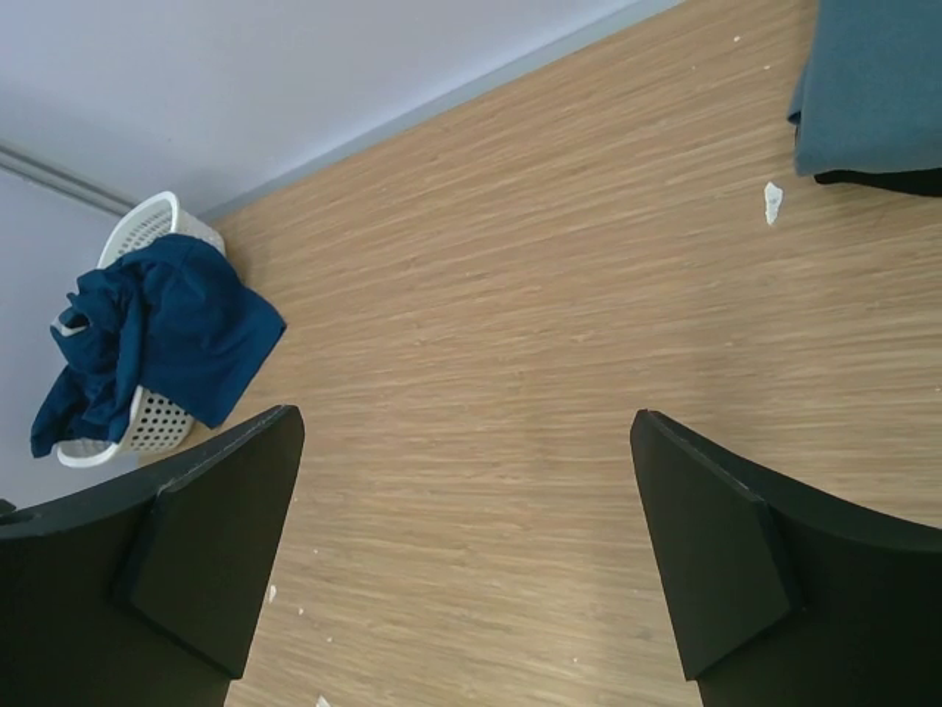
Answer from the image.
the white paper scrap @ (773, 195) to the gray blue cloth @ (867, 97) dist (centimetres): 13
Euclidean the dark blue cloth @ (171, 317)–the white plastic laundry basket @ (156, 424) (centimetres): 13
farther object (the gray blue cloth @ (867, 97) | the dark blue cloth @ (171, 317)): dark blue cloth
